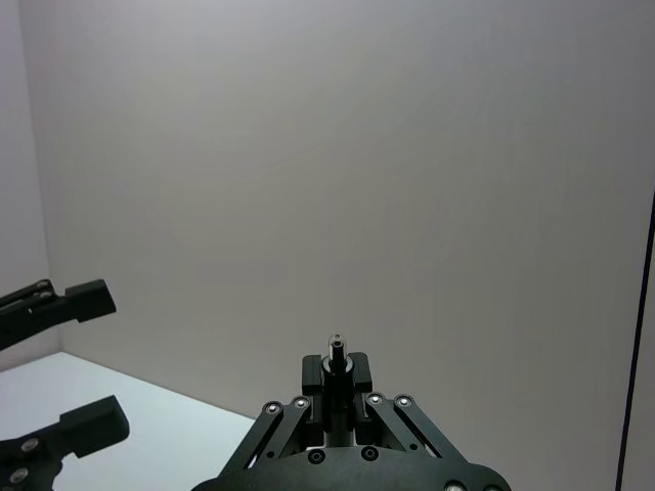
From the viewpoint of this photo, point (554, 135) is 37.4 cm away.
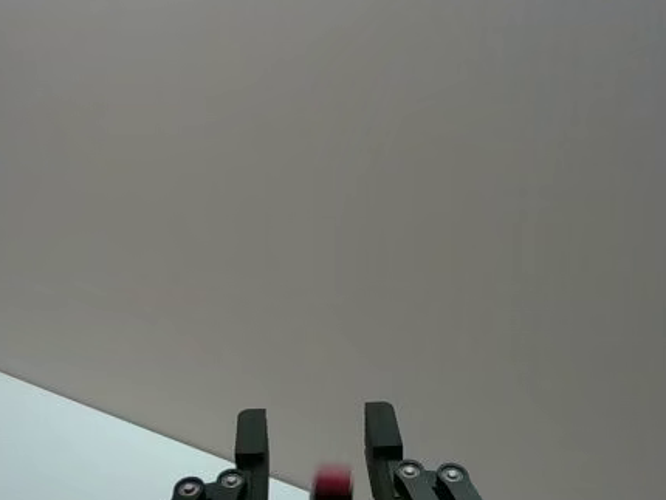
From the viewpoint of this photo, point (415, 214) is 40.9 cm away.
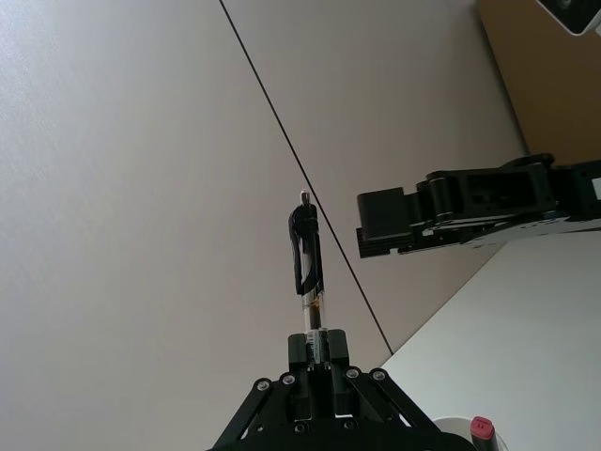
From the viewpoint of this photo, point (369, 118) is 65.4 cm away.
